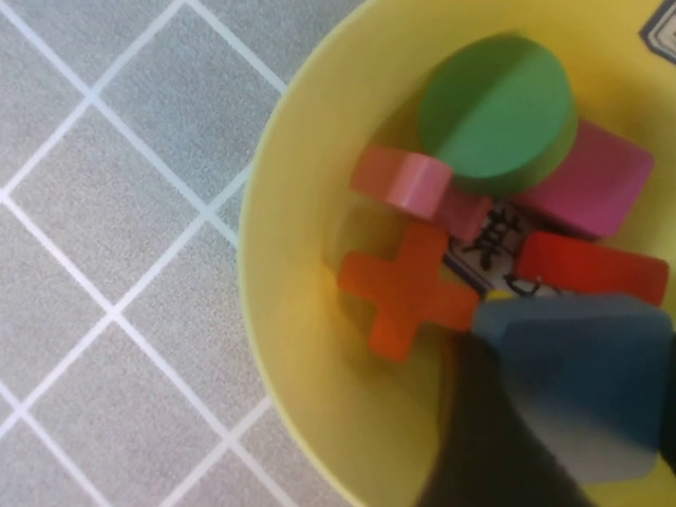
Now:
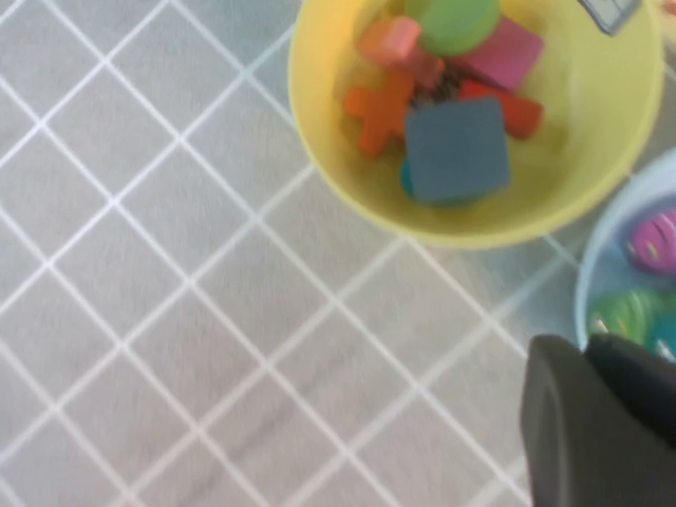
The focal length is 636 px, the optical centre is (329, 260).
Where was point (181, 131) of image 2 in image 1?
[115, 301]
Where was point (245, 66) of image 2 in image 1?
[206, 201]
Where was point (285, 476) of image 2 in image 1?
out of view
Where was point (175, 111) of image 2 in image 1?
[106, 271]
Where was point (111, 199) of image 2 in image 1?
[18, 406]
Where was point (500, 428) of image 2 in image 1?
out of view
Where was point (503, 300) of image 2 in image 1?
out of view
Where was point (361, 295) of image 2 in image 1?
out of view
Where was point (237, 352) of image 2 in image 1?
out of view
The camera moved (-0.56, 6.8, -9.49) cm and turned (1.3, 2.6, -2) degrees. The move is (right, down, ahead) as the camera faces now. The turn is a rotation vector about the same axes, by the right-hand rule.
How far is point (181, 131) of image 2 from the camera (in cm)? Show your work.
Same point in image 1: (115, 301)
Lens distortion: small
Corrected for the turn = (115, 301) rotated by (-1.3, -2.6, 2) degrees = (80, 308)
Shift in y = 308 - 131 = 177 px
Pixels from centre = 308 - 260 = 48 px
Depth = (focal length · move down - pixels from centre · move ahead) / shift = (636 · 6.8 - 48 · (-9.49)) / 177 = (4324.8 - (-455.52)) / 177 = 4780.32 / 177 = 27.0 cm
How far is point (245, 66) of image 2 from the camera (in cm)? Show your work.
Same point in image 1: (206, 201)
Lens distortion: small
Corrected for the turn = (206, 201) rotated by (-1.3, -2.6, 2) degrees = (178, 210)
Shift in y = 210 - 66 = 144 px
Pixels from centre = 210 - 260 = -50 px
Depth = (focal length · move down - pixels from centre · move ahead) / shift = (636 · 6.8 - (-50) · (-9.49)) / 144 = (4324.8 - 474.5) / 144 = 3850.3 / 144 = 26.7 cm
